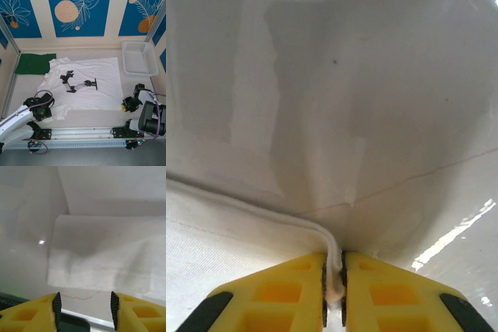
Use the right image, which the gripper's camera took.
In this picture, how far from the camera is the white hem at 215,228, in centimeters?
Seen from the camera, the white hem at 215,228 lies at a depth of 8.2 centimeters.
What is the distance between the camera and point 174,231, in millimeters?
The range from the camera to point 174,231 is 87 millimeters.
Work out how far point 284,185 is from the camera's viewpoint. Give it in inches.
Point 284,185 appears at a camera distance of 2.6 inches.
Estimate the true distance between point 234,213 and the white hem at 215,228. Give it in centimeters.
Measured point to point, point 234,213 and the white hem at 215,228 are 1.1 centimeters apart.
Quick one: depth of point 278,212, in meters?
The camera sees point 278,212 at a depth of 0.074 meters.
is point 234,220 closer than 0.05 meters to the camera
no
